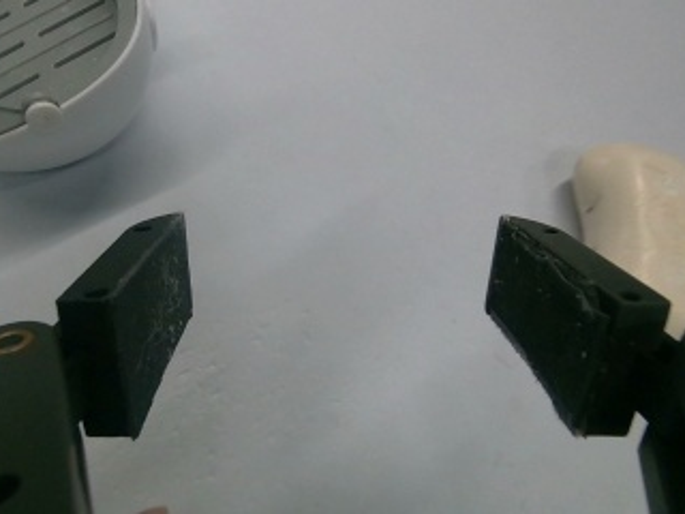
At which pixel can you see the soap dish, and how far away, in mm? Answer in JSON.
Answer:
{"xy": [18, 80], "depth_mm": 148}

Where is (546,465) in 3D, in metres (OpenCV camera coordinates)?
(0.069, 0.071, 0.162)

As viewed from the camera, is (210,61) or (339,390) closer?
(339,390)

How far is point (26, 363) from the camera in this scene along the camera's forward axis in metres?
0.063

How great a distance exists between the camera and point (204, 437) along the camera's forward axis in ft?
0.460

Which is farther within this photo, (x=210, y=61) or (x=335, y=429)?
(x=210, y=61)

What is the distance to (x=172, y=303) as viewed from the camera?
0.311 feet

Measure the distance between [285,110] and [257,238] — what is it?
0.066m

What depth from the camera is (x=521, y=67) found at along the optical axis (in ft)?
0.829

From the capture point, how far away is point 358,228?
0.187 metres

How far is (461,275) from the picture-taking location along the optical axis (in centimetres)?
18.8

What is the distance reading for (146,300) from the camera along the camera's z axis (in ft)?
0.270

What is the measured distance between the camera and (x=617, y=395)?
8.0 centimetres

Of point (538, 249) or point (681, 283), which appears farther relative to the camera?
point (681, 283)

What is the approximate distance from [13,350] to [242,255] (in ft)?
0.348

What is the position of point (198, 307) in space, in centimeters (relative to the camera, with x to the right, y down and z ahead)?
(-5.0, 1.7, 15.8)

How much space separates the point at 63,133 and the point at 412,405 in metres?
0.143

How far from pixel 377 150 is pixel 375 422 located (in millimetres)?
114
